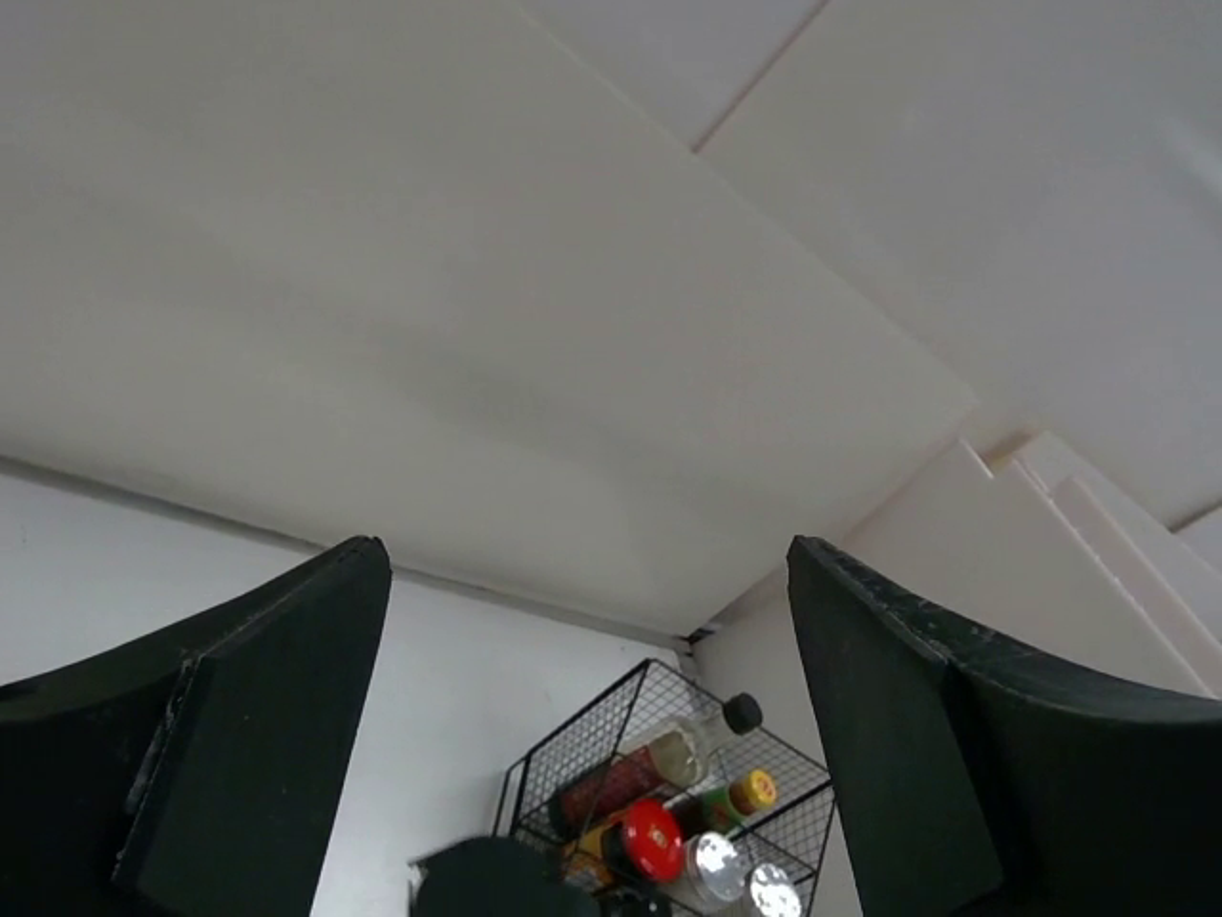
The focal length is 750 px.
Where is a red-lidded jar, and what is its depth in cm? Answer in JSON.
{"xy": [634, 845], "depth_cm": 60.8}
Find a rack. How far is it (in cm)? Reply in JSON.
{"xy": [795, 816], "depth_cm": 97.3}
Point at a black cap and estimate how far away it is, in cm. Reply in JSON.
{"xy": [739, 711], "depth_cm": 63.1}
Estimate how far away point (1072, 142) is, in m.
0.71
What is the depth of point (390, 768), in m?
0.70
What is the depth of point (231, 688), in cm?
8.9
